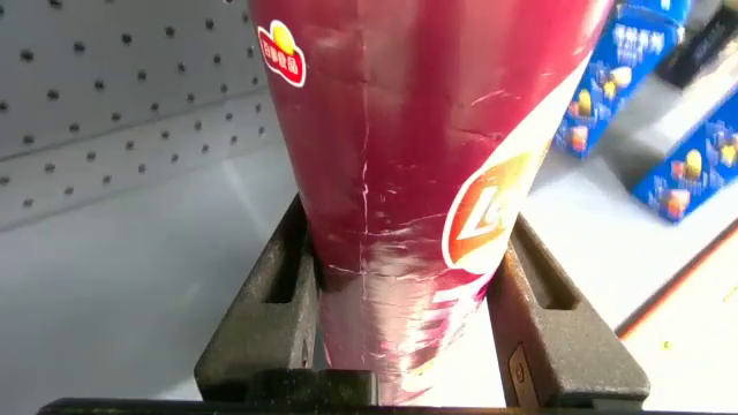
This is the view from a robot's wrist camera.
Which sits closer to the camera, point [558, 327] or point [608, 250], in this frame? Point [558, 327].
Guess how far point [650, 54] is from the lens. 0.309 m.
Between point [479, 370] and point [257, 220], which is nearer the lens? Point [479, 370].
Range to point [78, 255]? 0.265 m.
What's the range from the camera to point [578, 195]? 0.375 m.
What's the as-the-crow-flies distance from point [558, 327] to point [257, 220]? 0.256 m.
